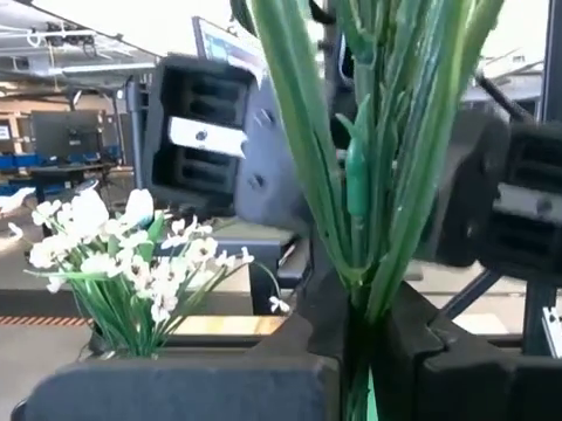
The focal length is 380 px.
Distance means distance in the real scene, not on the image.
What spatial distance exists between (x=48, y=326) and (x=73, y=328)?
184mm

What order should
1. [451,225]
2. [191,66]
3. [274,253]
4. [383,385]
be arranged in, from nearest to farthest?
[383,385] < [451,225] < [191,66] < [274,253]

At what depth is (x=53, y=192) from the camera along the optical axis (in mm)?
4225

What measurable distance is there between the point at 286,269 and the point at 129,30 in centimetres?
398.6

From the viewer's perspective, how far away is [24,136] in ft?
16.726

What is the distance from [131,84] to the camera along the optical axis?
3.359 feet

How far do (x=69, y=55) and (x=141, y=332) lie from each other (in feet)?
18.466

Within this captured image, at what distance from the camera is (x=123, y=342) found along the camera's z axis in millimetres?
445

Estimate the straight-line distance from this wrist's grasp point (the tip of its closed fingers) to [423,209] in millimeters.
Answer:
38

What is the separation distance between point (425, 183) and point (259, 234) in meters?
0.941

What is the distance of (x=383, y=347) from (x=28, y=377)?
2.633m

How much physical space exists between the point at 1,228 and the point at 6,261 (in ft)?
4.904

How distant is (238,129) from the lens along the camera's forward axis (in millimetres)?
167

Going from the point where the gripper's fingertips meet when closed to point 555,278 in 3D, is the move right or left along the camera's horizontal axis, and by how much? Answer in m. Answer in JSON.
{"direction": "right", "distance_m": 0.088}

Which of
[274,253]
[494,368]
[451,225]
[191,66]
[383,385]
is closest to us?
[494,368]

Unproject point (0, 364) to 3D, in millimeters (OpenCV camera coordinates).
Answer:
(-1573, 872, 2292)

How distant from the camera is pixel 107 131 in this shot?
13.774 feet

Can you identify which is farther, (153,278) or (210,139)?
(153,278)

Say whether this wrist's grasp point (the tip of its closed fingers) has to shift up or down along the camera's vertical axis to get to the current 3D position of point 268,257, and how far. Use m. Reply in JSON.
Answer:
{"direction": "down", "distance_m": 0.099}

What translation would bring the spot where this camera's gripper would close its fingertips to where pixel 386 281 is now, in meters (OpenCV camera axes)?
(0.001, -0.005, -0.027)

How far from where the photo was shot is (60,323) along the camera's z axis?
274.3 cm

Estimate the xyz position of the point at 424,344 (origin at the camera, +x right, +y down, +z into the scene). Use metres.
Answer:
(0.023, 0.022, 0.059)

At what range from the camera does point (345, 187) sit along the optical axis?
0.083m

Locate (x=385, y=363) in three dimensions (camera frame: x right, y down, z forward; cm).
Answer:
(2.1, 3.0, 7.2)

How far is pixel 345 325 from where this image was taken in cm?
6.8

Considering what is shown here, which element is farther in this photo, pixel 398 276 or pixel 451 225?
pixel 451 225
